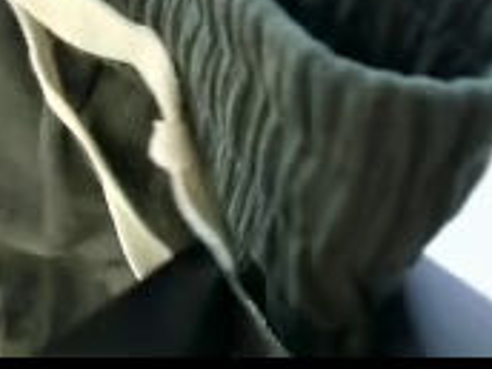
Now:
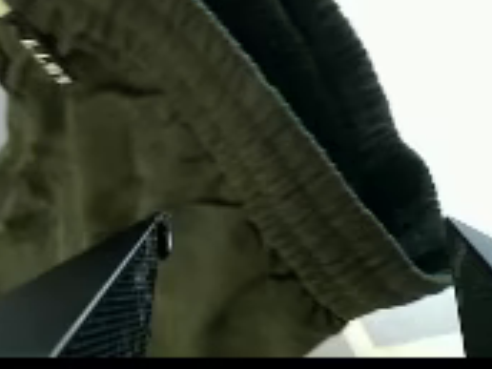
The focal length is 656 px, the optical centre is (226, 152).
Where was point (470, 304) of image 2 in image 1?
on the gripper
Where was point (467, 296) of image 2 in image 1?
on the gripper
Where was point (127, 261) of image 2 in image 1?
on the gripper
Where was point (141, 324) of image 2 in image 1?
on the gripper
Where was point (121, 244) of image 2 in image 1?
on the gripper
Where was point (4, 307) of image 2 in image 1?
on the gripper
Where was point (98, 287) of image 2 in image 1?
on the gripper
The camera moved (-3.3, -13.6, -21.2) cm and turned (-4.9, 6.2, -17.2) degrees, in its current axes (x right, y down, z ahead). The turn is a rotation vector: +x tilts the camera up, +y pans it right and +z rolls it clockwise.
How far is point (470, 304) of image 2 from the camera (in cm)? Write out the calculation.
Match in image 1: it moves with the camera, so can't triangulate
Estimated depth ≈ 14.6 cm
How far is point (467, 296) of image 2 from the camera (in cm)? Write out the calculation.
Match in image 1: it moves with the camera, so can't triangulate
Estimated depth ≈ 14.7 cm
